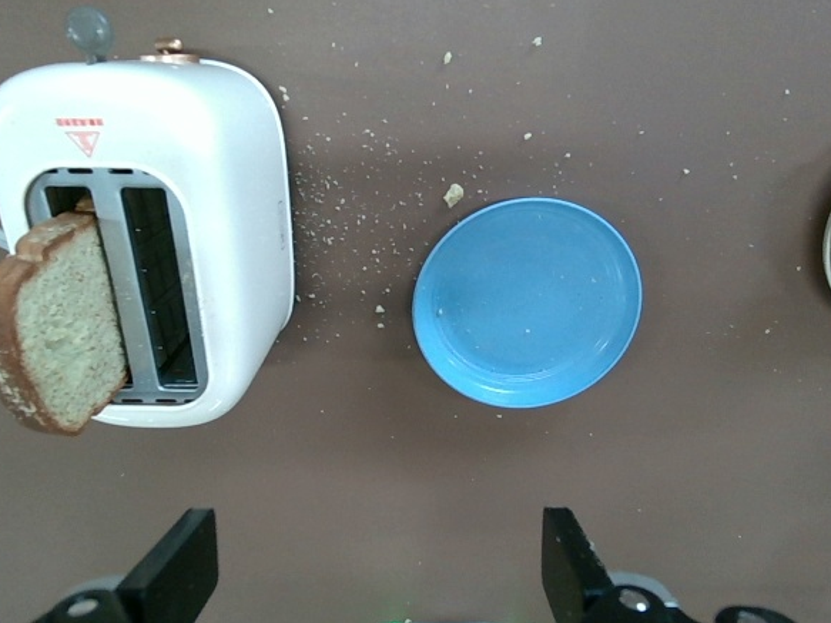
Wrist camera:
(1) In the tool frame, what's the up-or-down component of the offset to the slice at pixel column 52, row 344 from the tool axis? Tell me briefly.
Solution: Estimate: 1.4 inches up.
(2) Tell me the end-effector-frame translation to the toaster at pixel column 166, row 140. Answer in a sentence.
Solution: I'd say 4.8 inches to the left, 5.5 inches up and 5.4 inches forward.
(3) In the gripper frame, what is the left/right and up/down move toward the blue plate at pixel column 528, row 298? Tell me briefly.
Solution: Correction is 4.3 inches to the right and 1.7 inches up.
(4) The slice at pixel column 52, row 344, left of the hand or right of it? Tell me briefly.
Solution: From what I can see, left.
(5) how much further does the gripper need to advance to be level with the slice at pixel column 52, row 344
Tell me briefly.
Solution: 4.6 inches from the fingertips.
